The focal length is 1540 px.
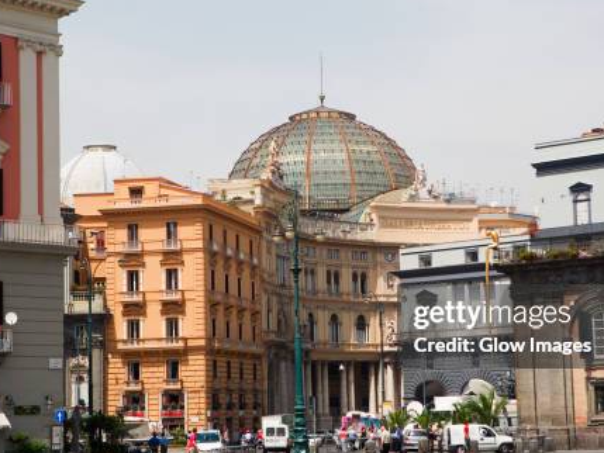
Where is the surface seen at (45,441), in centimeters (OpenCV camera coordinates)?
(-932, 781, 5628)

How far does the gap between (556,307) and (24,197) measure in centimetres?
2724

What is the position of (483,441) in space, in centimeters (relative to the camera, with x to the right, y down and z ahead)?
(900, 1064, 7644)

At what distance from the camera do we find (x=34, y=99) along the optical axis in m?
57.5

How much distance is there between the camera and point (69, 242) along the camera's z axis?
188 feet

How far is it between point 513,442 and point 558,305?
7.76 metres

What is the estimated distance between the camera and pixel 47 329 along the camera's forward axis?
186ft

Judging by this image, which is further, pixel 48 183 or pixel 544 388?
pixel 544 388

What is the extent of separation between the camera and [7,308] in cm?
5527

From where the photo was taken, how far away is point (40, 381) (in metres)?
56.3

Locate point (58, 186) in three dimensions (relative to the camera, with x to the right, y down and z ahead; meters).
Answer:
(-9.15, -1.51, 58.11)

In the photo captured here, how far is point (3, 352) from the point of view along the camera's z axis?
5455 centimetres

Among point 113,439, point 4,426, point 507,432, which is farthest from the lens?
point 507,432

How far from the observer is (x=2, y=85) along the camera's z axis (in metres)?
56.3

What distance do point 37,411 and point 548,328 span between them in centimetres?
2699

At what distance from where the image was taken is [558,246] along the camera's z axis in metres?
75.0

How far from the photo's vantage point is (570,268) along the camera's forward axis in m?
71.0

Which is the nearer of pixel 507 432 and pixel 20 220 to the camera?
pixel 20 220

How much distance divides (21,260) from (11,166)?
3.48 m

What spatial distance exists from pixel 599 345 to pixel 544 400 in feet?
12.1

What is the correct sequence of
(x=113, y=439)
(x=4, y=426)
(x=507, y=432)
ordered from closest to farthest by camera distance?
(x=4, y=426) < (x=113, y=439) < (x=507, y=432)

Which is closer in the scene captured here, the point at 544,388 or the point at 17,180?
the point at 17,180

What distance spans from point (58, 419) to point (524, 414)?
83.9 feet
